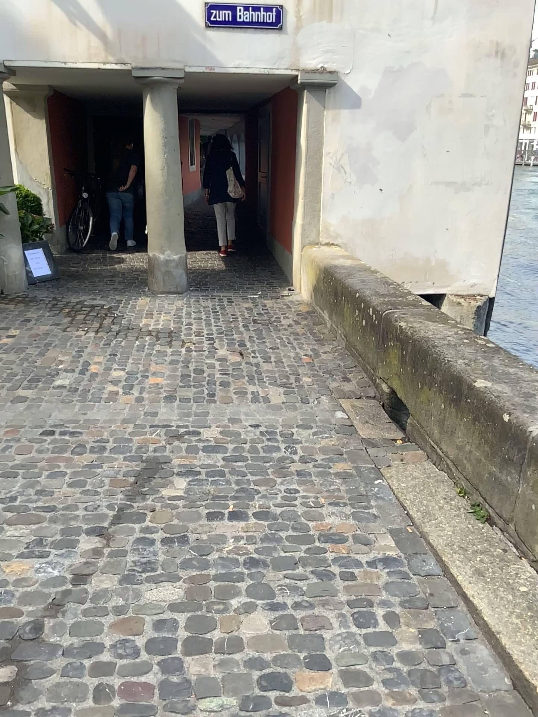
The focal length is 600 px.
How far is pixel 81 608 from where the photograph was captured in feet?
6.93

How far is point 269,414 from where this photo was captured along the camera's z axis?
3779 millimetres

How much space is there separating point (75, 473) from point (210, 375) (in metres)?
1.49

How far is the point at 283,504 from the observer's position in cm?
284

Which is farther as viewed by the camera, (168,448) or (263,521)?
(168,448)

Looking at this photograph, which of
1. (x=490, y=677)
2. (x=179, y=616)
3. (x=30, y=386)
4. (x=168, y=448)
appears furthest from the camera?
(x=30, y=386)

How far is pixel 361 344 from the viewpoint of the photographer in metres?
4.61

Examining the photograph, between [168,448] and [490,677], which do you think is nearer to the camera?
[490,677]

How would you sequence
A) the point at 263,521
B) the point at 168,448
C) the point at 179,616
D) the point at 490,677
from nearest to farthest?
the point at 490,677 → the point at 179,616 → the point at 263,521 → the point at 168,448

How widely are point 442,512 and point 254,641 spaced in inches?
46.2

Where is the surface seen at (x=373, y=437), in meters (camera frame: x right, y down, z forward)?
(0.63, 0.52, 3.58)

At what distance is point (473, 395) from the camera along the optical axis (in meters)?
2.75

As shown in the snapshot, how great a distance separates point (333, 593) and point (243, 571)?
0.36 metres

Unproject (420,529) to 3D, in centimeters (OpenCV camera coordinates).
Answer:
(68, 79, 265)

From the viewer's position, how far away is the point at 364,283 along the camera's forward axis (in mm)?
4566

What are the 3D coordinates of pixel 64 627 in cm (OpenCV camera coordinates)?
(-69, 94, 203)

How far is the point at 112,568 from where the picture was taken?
2320mm

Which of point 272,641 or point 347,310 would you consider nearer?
point 272,641

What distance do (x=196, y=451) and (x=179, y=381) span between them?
995mm

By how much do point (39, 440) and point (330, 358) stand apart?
241 centimetres

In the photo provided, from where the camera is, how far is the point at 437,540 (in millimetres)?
2553

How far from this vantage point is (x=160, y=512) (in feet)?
8.88

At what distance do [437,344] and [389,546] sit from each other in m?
1.22
